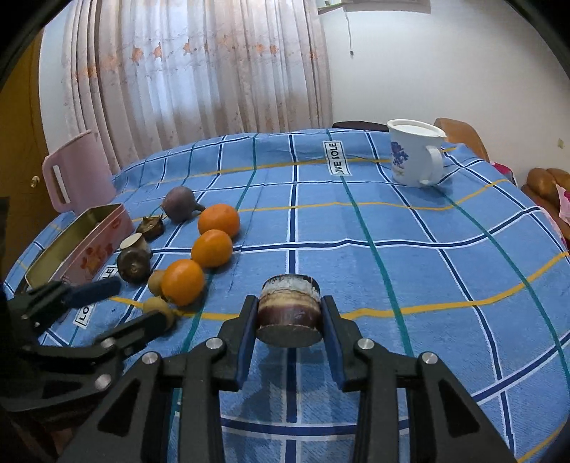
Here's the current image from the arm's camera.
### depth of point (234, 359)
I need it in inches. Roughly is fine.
3

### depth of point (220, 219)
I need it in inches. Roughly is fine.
9

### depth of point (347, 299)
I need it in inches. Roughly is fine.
6

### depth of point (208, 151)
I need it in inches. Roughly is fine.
17

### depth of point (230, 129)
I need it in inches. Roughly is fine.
52

